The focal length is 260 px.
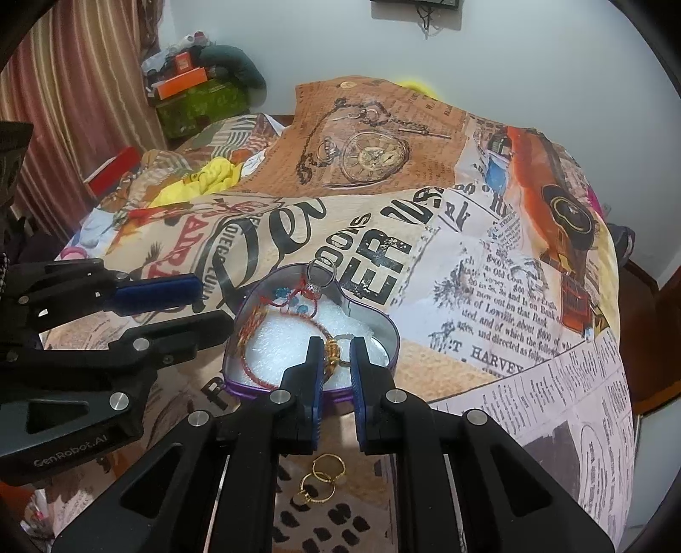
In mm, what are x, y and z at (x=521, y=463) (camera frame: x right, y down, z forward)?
(49, 47, 42)

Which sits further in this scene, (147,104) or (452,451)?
(147,104)

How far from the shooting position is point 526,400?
13.4 centimetres

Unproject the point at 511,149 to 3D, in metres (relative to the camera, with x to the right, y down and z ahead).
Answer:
(0.422, -0.307, 0.452)

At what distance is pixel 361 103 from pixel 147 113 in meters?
1.579

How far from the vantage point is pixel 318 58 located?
102.4 centimetres

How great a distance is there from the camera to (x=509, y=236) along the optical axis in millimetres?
270

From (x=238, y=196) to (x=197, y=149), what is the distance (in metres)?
0.676

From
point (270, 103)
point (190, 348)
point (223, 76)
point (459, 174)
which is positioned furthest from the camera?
point (270, 103)

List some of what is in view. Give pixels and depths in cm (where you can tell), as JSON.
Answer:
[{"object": "silver ring", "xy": [322, 272]}, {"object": "purple heart-shaped tin", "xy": [394, 340], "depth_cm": 14.6}, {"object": "red-and-gold cord bracelet", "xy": [256, 332]}]

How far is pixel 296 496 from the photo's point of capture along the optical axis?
105mm

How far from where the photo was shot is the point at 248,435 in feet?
0.199

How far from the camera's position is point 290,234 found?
26.7cm

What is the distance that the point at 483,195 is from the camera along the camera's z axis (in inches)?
11.68

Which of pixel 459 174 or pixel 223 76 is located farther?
pixel 223 76

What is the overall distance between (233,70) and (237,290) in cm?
155.3

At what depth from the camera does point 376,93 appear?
1.505 ft

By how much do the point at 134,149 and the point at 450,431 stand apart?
1.361 metres
